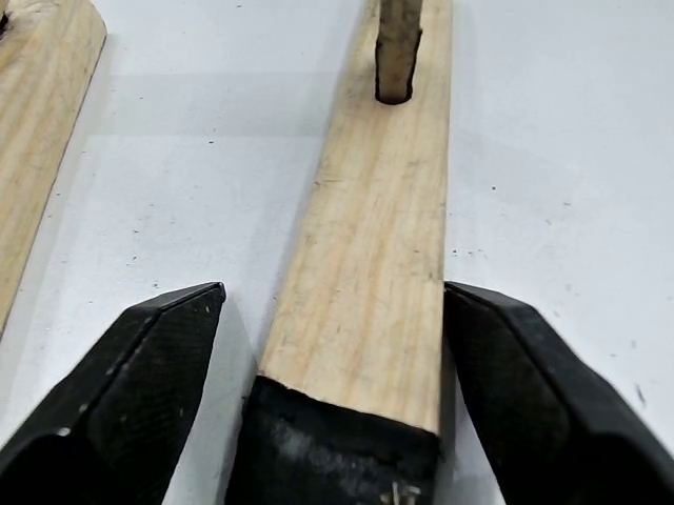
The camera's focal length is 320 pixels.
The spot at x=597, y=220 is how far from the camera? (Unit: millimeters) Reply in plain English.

The spot at x=597, y=220 appears at a camera distance of 111 millimeters.

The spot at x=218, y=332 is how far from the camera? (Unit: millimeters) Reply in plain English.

The spot at x=218, y=332 appears at a camera distance of 101 millimeters.

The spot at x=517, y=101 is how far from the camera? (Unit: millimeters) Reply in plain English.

The spot at x=517, y=101 appears at a camera distance of 135 millimeters.

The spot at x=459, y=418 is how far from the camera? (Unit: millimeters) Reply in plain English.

The spot at x=459, y=418 appears at a camera distance of 90 millimeters.

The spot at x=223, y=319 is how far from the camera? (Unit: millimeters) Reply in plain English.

The spot at x=223, y=319 appears at a camera distance of 103 millimeters.

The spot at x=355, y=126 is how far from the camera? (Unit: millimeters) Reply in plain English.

The spot at x=355, y=126 appears at a camera distance of 105 millimeters.

